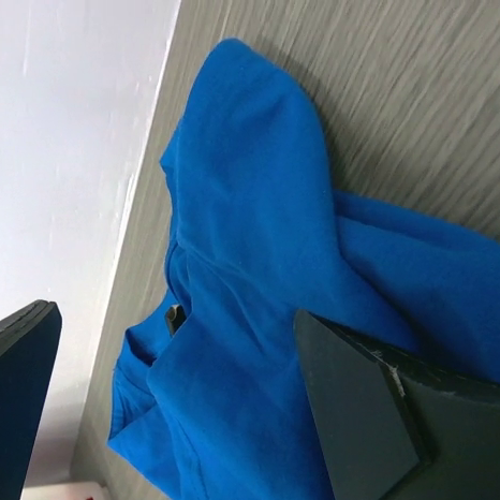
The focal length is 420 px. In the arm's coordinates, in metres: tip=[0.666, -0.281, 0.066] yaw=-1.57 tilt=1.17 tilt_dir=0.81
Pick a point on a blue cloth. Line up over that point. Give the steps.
Blue cloth: pixel (214, 423)
Going straight down, the gripper lands at: (231, 301)
Error right in the picture: about 0.015 m (as if seen from straight overhead; perspective puts the point's pixel left of the landing spot)
Error up in the picture: about -0.037 m
Picture right, in the arm's axes = (cos(yaw), sin(yaw)) = (cos(-1.57), sin(-1.57)) = (0.001, -1.000)
Picture up, in the arm's axes = (-sin(yaw), cos(yaw)) = (1.000, 0.001)
Move = error right * picture right + error up * picture up = 0.015 * (0.001, -1.000) + (-0.037) * (1.000, 0.001) = (-0.037, -0.015) m
New position = tip + move = (0.666, -0.281) + (-0.037, -0.015) = (0.629, -0.296) m
Length of the move = sqrt((-0.037)^2 + (-0.015)^2) = 0.040 m
Lined up to begin with (within 0.02 m)? 0.040 >= 0.02, so no
